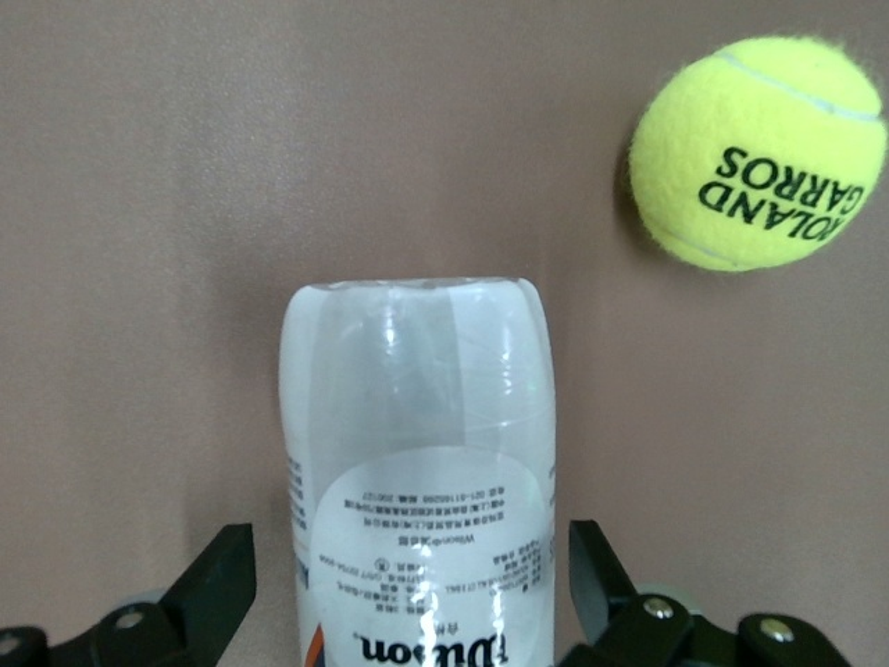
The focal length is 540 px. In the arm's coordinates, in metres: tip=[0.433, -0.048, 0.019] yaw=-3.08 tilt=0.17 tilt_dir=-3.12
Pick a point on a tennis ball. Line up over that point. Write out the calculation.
Tennis ball: at (757, 154)
Where the gripper would land: (412, 531)
Gap right in the picture ≈ 0.090 m
Gap up in the picture ≈ 0.109 m
Picture right, in the arm's axes = (cos(yaw), sin(yaw)) = (cos(-3.08), sin(-3.08)) = (-0.998, -0.062)
Picture up, in the arm's axes = (-sin(yaw), cos(yaw)) = (0.062, -0.998)
Move = gap right * picture right + gap up * picture up = 0.090 * (-0.998, -0.062) + 0.109 * (0.062, -0.998) = (-0.083, -0.114) m
Target = tip + move = (0.433, -0.048) + (-0.083, -0.114) = (0.350, -0.162) m
Distance to move = sqrt((-0.083)^2 + (-0.114)^2) = 0.141 m
Lined up to begin with (within 0.02 m)? 0.141 >= 0.02, so no
